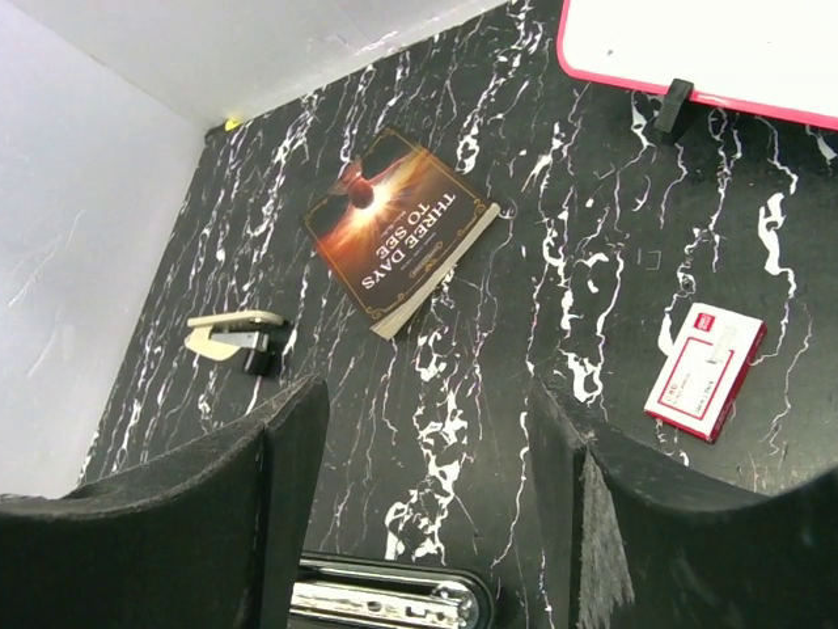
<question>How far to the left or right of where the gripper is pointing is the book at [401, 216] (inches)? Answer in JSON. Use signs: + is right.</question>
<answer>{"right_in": -1.4}</answer>
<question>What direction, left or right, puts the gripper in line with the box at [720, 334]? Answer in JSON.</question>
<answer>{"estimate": "right"}</answer>
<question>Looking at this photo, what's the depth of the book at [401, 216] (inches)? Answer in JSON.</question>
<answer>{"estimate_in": 20.5}</answer>
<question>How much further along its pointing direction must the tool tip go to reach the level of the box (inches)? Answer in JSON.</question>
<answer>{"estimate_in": 4.3}</answer>
